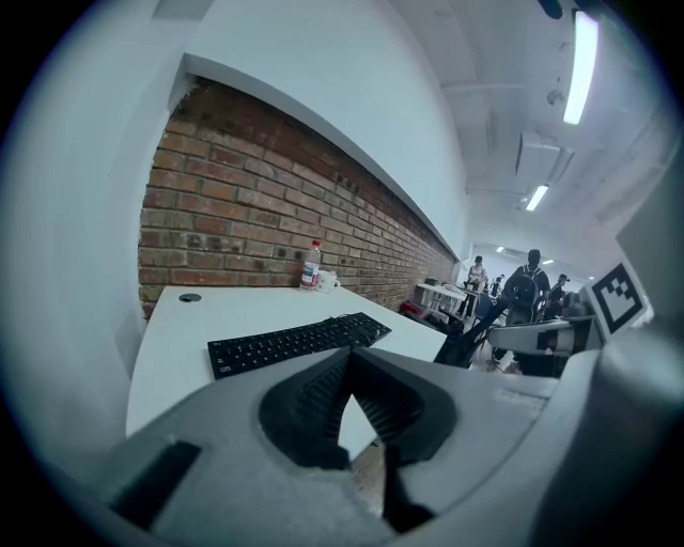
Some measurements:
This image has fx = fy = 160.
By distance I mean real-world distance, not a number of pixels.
d(the point at x=208, y=212, the point at x=484, y=254) = 563.7 cm
which farther the point at x=348, y=151 or the point at x=234, y=331 = The point at x=348, y=151
estimated depth of the keyboard at x=296, y=341 = 30.0 cm
the point at x=484, y=254 z-depth = 382.9 cm
deeper object, the point at x=475, y=222 vs the point at x=390, y=343 = The point at x=475, y=222
the point at x=299, y=303 depth value = 55.2 cm
viewer distance to the point at x=208, y=212 = 40.9 cm
